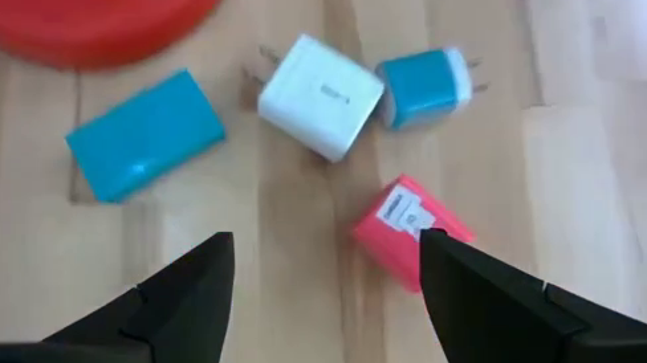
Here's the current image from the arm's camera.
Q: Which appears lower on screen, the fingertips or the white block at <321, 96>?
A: the fingertips
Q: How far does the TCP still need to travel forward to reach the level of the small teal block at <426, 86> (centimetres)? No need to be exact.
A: 10 cm
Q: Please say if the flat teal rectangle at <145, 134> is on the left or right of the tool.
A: left
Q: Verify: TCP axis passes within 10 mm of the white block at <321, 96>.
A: no
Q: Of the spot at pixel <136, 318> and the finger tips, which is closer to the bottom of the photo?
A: the spot at pixel <136, 318>
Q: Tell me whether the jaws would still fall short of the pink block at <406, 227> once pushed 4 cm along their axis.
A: yes
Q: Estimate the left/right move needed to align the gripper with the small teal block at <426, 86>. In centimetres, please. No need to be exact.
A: 5 cm to the right
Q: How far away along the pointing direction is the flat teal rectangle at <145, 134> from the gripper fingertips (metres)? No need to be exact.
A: 0.10 m
